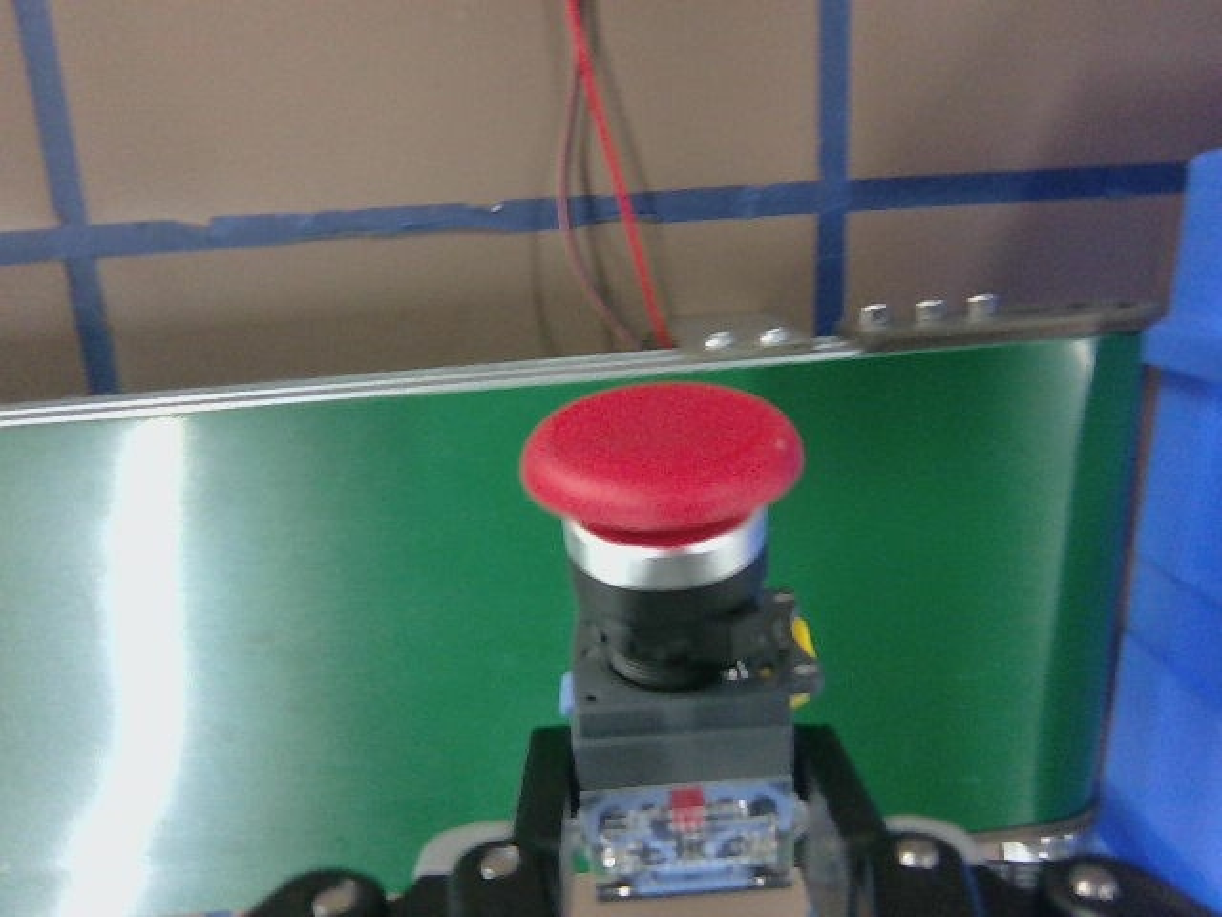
Exceeds 5.5 cm in width: the red-capped button at [663, 463]?
No.

How far from the camera would you say the red-capped button at [663, 463] is in cm?
13.2 cm.

